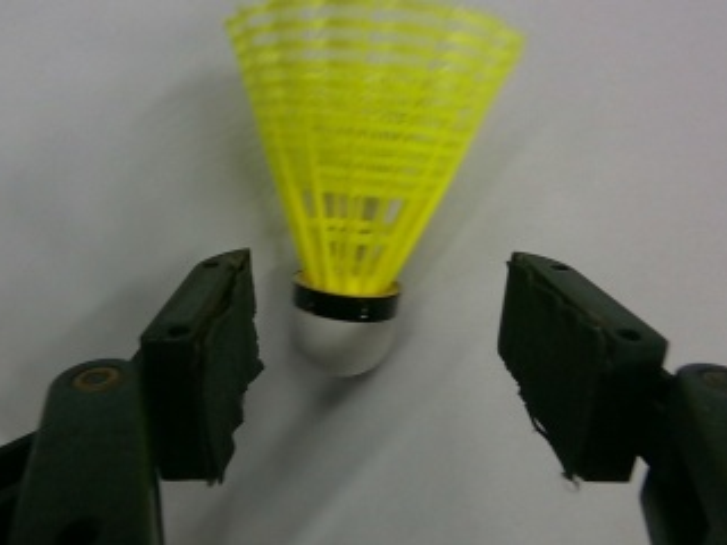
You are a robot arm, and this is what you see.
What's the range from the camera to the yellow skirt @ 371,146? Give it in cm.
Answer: 9.8
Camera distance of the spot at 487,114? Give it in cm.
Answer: 14.4
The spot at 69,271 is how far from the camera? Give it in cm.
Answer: 12.5
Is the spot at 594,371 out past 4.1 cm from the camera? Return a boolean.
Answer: True
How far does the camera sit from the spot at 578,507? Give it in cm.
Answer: 14.6
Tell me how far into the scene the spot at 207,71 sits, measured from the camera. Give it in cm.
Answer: 13.2
